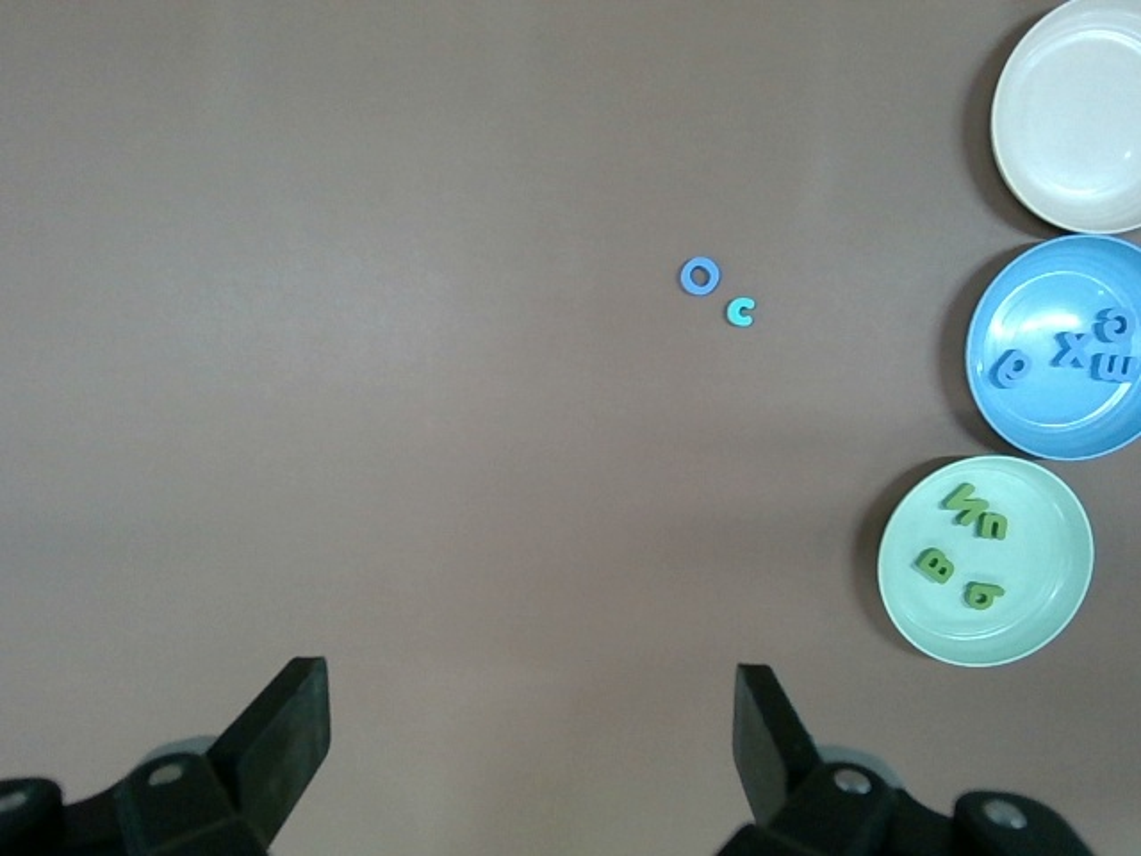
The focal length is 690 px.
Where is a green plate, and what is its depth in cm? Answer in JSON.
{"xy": [992, 518], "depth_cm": 63.4}
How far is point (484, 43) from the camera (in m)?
0.593
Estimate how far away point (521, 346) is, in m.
0.622
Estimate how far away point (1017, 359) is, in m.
0.618
